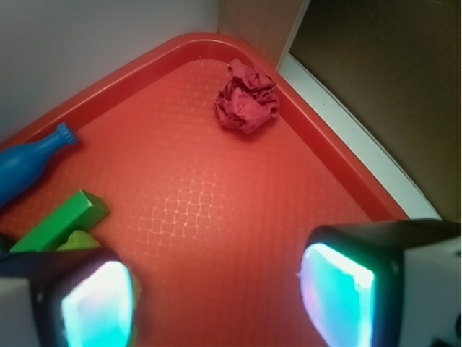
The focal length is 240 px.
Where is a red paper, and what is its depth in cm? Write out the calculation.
Pixel: (247, 101)
Edge pixels: (239, 128), (261, 70)
Size in pixels = sqrt((261 - 239)^2 + (128 - 70)^2) = 62 px
Real size: about 4.5 cm
Depth = focal length * real size / size in pixels = 240 * 4.5 / 62 = 17.4 cm
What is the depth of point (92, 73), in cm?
18.7
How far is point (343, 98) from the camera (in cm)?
21.7
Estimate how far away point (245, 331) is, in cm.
16.3
